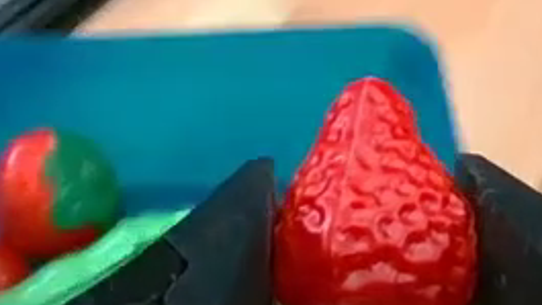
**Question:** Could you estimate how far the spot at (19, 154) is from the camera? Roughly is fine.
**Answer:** 22 centimeters.

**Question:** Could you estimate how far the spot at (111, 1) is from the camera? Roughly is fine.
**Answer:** 36 centimeters.

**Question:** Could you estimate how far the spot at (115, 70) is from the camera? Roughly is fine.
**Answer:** 23 centimeters.

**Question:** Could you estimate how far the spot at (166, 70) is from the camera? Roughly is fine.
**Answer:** 23 centimeters.

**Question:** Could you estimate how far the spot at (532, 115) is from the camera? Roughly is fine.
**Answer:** 28 centimeters.

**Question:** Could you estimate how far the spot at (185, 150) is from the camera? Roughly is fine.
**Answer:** 25 centimeters.

